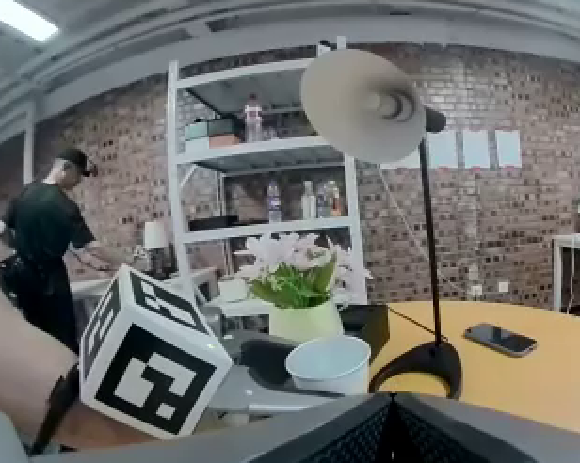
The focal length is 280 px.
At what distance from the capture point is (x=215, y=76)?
1.51 m

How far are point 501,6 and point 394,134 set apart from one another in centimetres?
217.4

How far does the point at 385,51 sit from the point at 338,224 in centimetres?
146.5

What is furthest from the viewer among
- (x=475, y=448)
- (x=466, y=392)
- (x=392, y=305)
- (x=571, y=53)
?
(x=571, y=53)

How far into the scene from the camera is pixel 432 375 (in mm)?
387

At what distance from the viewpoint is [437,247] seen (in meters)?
1.84

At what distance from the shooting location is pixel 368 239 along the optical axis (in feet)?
6.45

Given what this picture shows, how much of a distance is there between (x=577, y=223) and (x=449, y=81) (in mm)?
1602

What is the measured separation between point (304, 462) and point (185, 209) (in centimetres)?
235.9

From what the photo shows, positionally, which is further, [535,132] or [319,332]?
[535,132]

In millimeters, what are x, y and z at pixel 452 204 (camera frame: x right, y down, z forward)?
(1144, -219, 1794)

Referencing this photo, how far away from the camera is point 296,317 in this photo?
0.44 meters

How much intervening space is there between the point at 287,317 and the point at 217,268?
1849mm

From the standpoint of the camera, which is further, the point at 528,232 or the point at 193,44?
the point at 193,44

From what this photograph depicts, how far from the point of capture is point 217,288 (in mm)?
2208

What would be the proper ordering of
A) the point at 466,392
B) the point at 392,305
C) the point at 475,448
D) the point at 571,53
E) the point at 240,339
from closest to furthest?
the point at 475,448 < the point at 240,339 < the point at 466,392 < the point at 392,305 < the point at 571,53

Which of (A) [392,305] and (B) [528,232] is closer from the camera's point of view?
(A) [392,305]

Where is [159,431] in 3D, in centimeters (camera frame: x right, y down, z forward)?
(-8.4, 11.1, 14.8)

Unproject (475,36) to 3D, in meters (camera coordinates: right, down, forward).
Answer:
(1.318, -1.620, 1.688)

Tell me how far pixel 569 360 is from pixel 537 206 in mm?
1991

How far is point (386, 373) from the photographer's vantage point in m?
0.41

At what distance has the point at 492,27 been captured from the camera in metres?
1.65

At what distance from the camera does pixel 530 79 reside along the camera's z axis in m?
1.59
